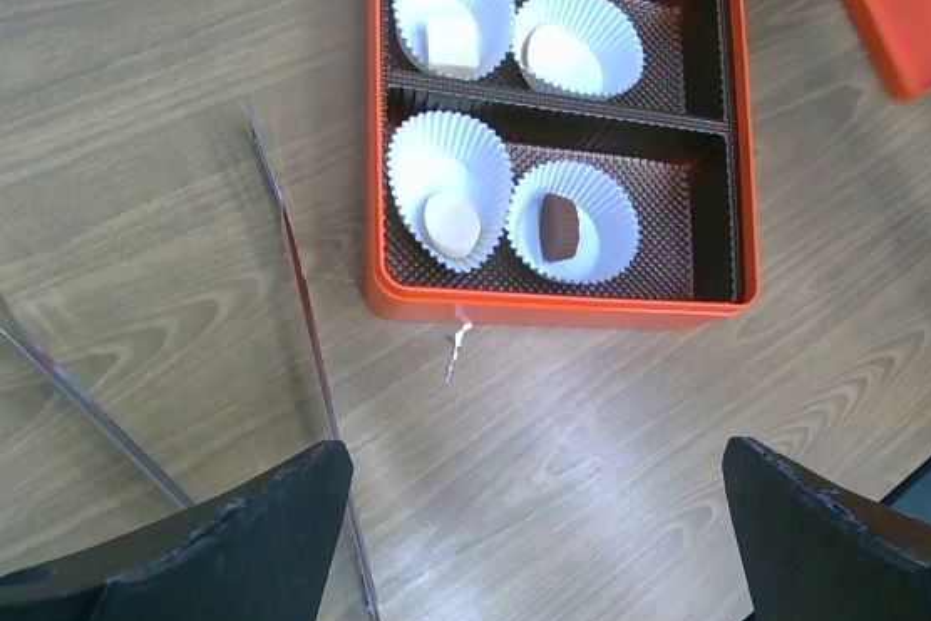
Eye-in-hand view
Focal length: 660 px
If you push the white paper cup near x=608, y=246 toward the centre of the photo, on which side of it are you, left or right?
(1) left
(2) right
-> (2)
Starting from the middle of the photo, should the arm slide right or left to avoid the white paper cup near x=608, y=246?
(1) right
(2) left
-> (2)
